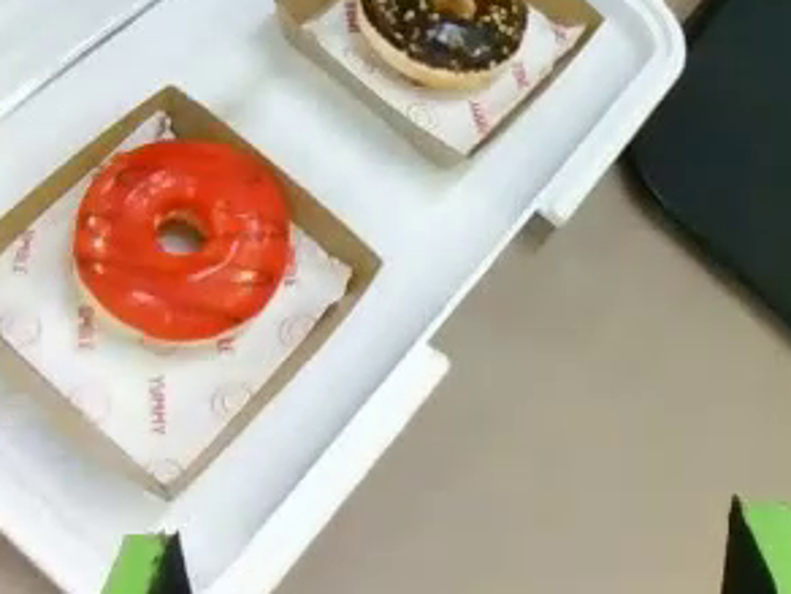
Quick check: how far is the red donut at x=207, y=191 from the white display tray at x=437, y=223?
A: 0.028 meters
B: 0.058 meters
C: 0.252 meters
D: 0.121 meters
D

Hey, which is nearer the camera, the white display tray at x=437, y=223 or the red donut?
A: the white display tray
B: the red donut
B

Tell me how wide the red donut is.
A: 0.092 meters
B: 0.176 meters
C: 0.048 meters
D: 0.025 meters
A

